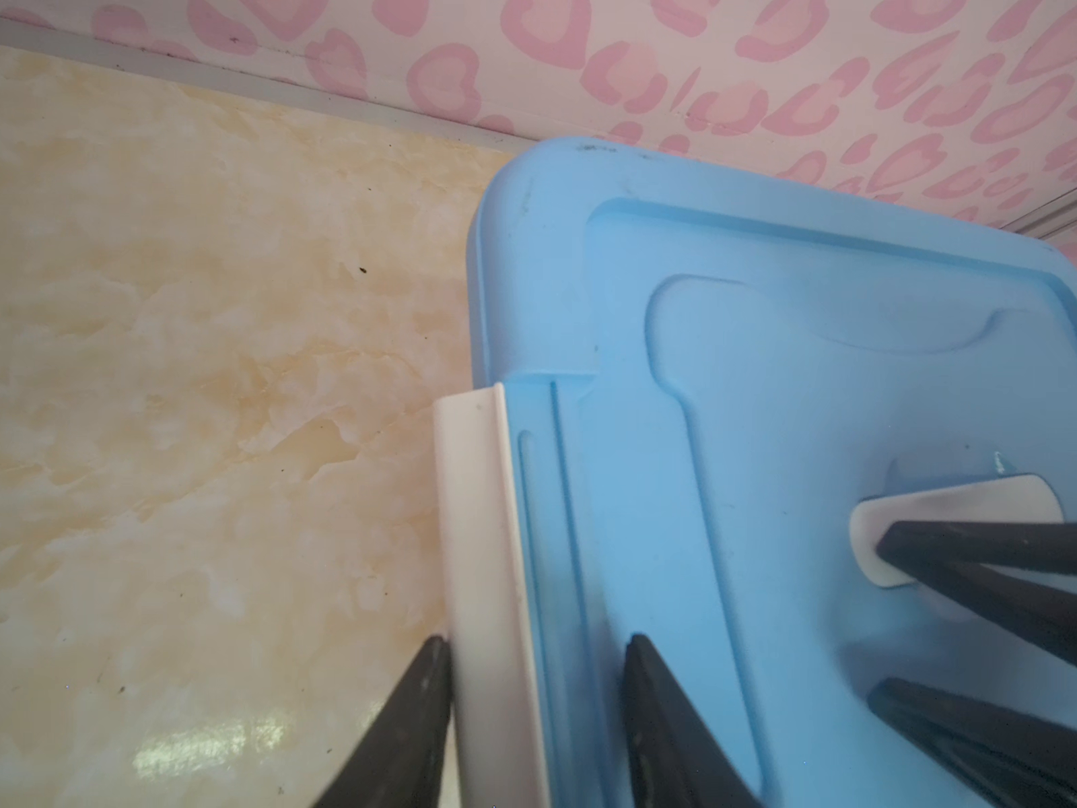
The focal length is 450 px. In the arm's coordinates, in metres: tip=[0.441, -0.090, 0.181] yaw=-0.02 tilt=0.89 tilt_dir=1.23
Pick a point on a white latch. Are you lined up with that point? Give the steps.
White latch: at (477, 524)
Spot straight below the gripper: (529, 664)
Error right in the image ≈ -0.013 m
Error up in the image ≈ 0.026 m
Image right, in the arm's axes = (cos(yaw), sin(yaw)) = (cos(-0.02), sin(-0.02)) = (1.000, -0.020)
Image up, in the arm's axes = (-sin(yaw), cos(yaw)) = (0.020, 1.000)
Move = error right * image right + error up * image up = -0.013 * (1.000, -0.020) + 0.026 * (0.020, 1.000) = (-0.012, 0.026) m
New position = tip + move = (0.441, -0.090) + (-0.012, 0.026) = (0.429, -0.064) m
Distance to move = sqrt((-0.012)^2 + 0.026^2) = 0.029 m
Lined up (within 0.02 m)? 0.029 >= 0.02, so no
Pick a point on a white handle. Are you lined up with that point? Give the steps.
White handle: at (953, 500)
Spot straight below the gripper: (529, 664)
Error right in the image ≈ 0.144 m
Error up in the image ≈ 0.038 m
Image right, in the arm's axes = (cos(yaw), sin(yaw)) = (cos(-0.02), sin(-0.02)) = (1.000, -0.020)
Image up, in the arm's axes = (-sin(yaw), cos(yaw)) = (0.020, 1.000)
Move = error right * image right + error up * image up = 0.144 * (1.000, -0.020) + 0.038 * (0.020, 1.000) = (0.145, 0.035) m
New position = tip + move = (0.441, -0.090) + (0.145, 0.035) = (0.586, -0.055) m
Distance to move = sqrt(0.145^2 + 0.035^2) = 0.149 m
Lined up (within 0.02 m)? 0.149 >= 0.02, so no
